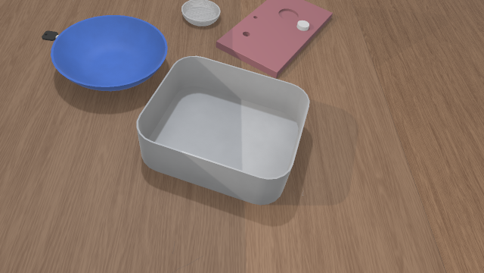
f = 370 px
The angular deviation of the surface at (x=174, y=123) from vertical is 90 deg.
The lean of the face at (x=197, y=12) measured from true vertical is 90 deg.
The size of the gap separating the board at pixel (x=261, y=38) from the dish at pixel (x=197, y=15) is 3.4 cm.
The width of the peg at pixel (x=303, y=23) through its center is 2.0 cm.
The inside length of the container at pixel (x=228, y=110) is 17.9 cm.
